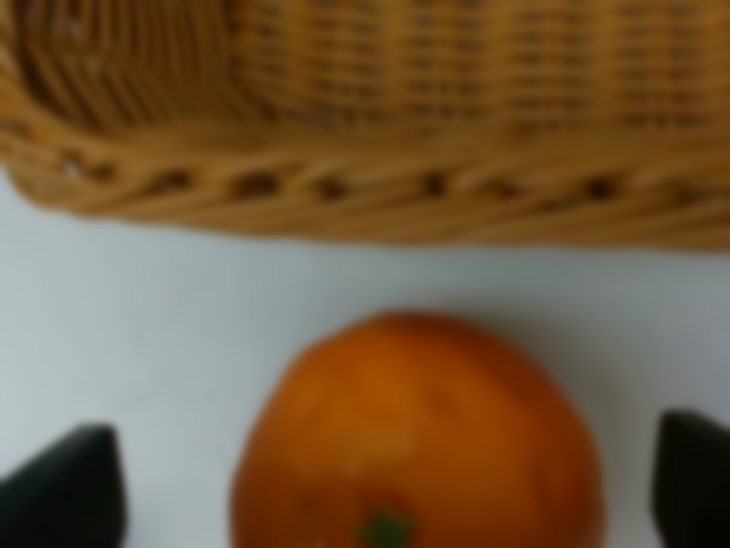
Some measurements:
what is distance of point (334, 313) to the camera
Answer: Approximately 18.6 cm.
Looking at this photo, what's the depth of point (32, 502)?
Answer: That's 9.2 cm.
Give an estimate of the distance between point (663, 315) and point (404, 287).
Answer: I'd say 6.6 cm.
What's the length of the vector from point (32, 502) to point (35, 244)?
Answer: Just about 12.6 cm.
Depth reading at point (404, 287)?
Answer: I'd estimate 18.5 cm.
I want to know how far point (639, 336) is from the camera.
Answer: Looks like 17.6 cm.
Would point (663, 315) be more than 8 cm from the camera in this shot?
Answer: yes
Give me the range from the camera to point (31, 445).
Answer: I'd estimate 19.3 cm.
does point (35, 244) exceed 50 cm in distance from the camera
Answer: no
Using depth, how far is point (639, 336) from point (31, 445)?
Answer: Straight line: 16.6 cm.
